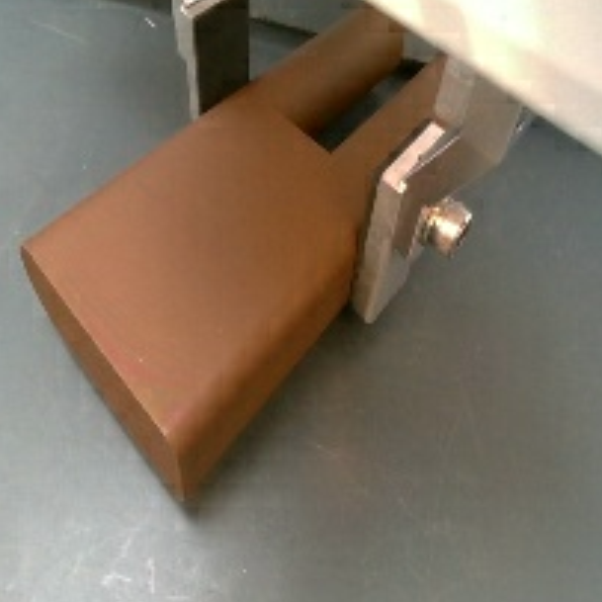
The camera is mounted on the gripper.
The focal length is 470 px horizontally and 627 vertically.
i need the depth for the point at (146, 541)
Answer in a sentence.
Its depth is about 107 millimeters.
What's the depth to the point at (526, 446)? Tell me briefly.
Close to 133 millimeters.
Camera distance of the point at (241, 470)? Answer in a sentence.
It's roughly 118 millimeters from the lens.
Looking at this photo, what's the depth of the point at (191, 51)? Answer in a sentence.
It's roughly 141 millimeters from the lens.
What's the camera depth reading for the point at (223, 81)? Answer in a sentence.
It's roughly 154 millimeters from the lens.
